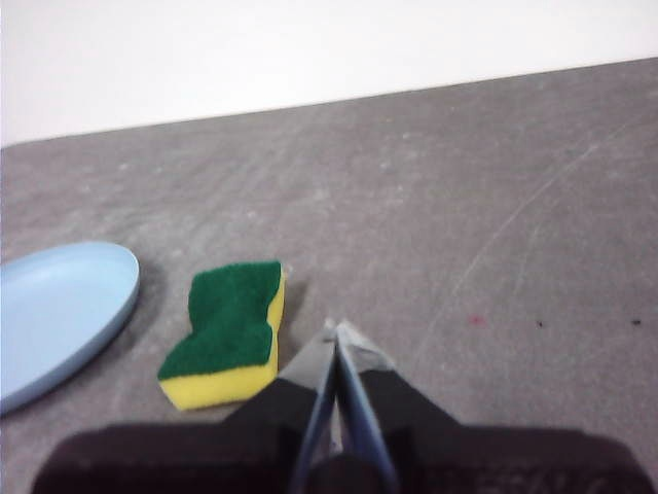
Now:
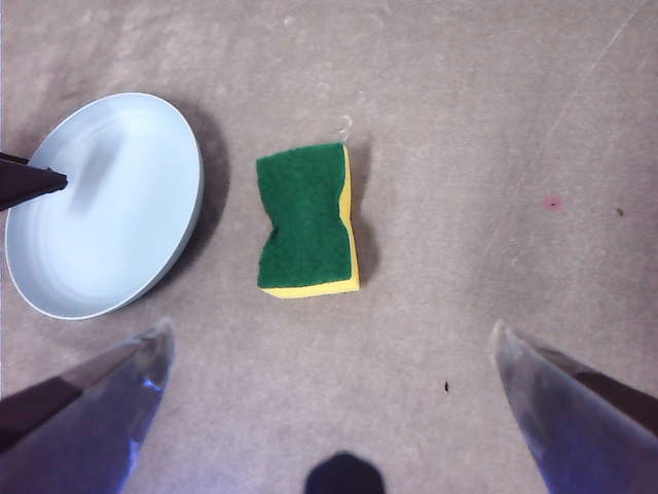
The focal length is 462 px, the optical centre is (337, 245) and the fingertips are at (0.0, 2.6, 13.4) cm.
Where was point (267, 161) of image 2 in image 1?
[205, 274]
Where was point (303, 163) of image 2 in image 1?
[240, 272]
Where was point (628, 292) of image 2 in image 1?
[563, 388]
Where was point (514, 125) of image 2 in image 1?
[436, 268]
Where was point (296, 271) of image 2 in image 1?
[207, 354]
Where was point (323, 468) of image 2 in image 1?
out of view
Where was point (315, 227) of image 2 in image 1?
[239, 319]
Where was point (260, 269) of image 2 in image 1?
[166, 360]
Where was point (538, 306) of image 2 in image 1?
[471, 405]
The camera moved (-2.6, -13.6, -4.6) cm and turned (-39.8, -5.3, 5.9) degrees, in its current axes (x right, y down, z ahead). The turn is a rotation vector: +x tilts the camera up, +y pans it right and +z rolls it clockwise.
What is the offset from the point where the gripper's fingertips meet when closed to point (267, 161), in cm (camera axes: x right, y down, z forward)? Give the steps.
Match in image 1: (205, 274)
Lens distortion: small
With the camera's turn undone = (205, 274) rotated by (39.8, 5.3, -5.9) degrees = (213, -73)
Parallax in y = -73 - 161 = -234 px
Pixels from centre = -73 - 245 = -318 px
Depth = (focal length * move down - pixels from centre * move ahead) / parallax = (462 * (-13.6) - (-318) * (-4.6)) / (-234) = (-6283.2 - 1462.8) / (-234) = -7746 / (-234) = 33.1 cm
Right of the camera = (x - centre x) * depth / focal length = (267 - 337) * 33.1 / 462 = -5.0 cm
Down from the camera = (y - centre y) * depth / focal length = (161 - 245) * 33.1 / 462 = -6.0 cm
From the fingertips = (right, down, depth) - fingertips = (-5.0, -6.0, 33.1) - (0.0, 2.6, 13.4) = (-5.0, -8.6, 19.7) cm
Is that point where the fingertips would close? no
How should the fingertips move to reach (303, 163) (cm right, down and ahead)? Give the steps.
Match in image 1: (240, 272)
Lens distortion: small
With the camera's turn undone = (240, 272) rotated by (39.8, 5.3, -5.9) degrees = (253, -82)
Parallax in y = -82 - 163 = -245 px
Pixels from centre = -82 - 245 = -327 px
Depth = (focal length * move down - pixels from centre * move ahead) / parallax = (462 * (-13.6) - (-327) * (-4.6)) / (-245) = (-6283.2 - 1504.2) / (-245) = -7787.4 / (-245) = 31.8 cm
Right of the camera = (x - centre x) * depth / focal length = (303 - 337) * 31.8 / 462 = -2.3 cm
Down from the camera = (y - centre y) * depth / focal length = (163 - 245) * 31.8 / 462 = -5.6 cm
From the fingertips = (right, down, depth) - fingertips = (-2.3, -5.6, 31.8) - (0.0, 2.6, 13.4) = (-2.3, -8.2, 18.4) cm
Is that point where the fingertips would close? no
